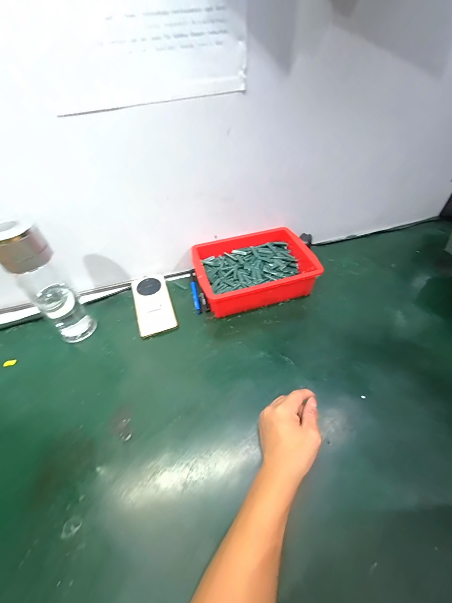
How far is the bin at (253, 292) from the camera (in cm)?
57.3
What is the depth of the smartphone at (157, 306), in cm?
55.0
